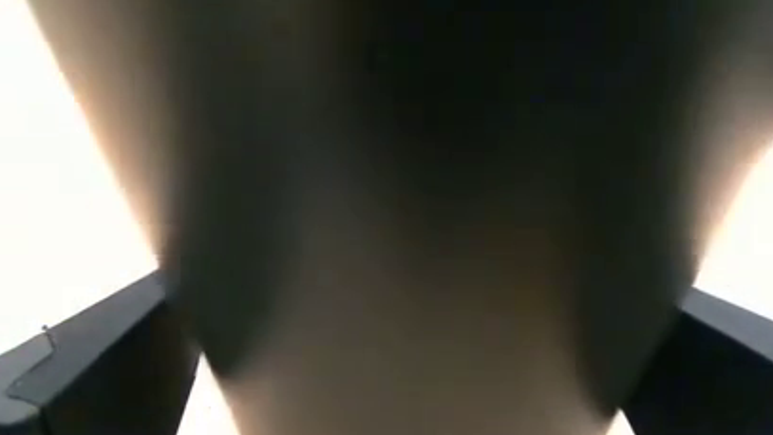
Q: Camera frame question: should the TCP go up or down to point at the cup @ [428, 114]?
A: Head up to aim at the cup @ [428, 114].
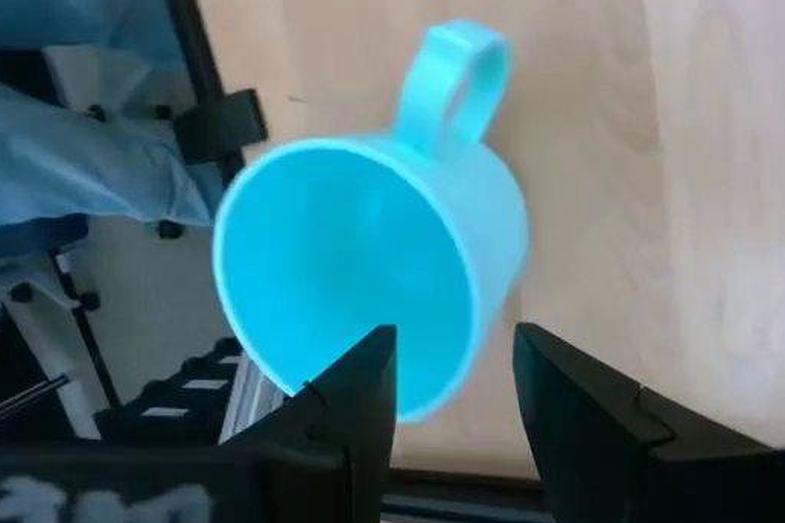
Q: Camera frame question: should the TCP go up or down to point at the handle @ [449, 75]?
A: Head up to aim at the handle @ [449, 75].
